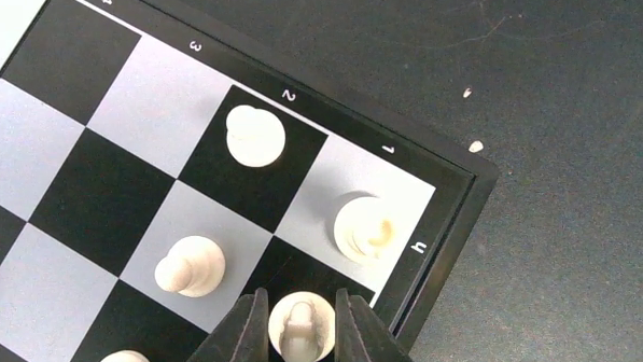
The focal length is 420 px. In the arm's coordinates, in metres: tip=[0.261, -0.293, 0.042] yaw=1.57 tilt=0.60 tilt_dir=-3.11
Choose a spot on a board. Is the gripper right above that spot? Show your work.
Board: pixel (428, 245)
Where the gripper would land: (302, 318)
Offset right in the picture: about 0.033 m
Offset up in the picture: about 0.017 m
Picture right, in the arm's axes = (cos(yaw), sin(yaw)) = (cos(1.57), sin(1.57)) = (0.001, 1.000)
Picture up, in the arm's axes = (-sin(yaw), cos(yaw)) = (-1.000, 0.001)
Move = offset right * picture right + offset up * picture up = 0.033 * (0.001, 1.000) + 0.017 * (-1.000, 0.001) = (-0.017, 0.033) m
Goal = tip + move = (0.261, -0.293) + (-0.017, 0.033) = (0.244, -0.260) m
Distance to move = sqrt((-0.017)^2 + 0.033^2) = 0.037 m
Lined up (within 0.02 m)? 0.037 >= 0.02, so no
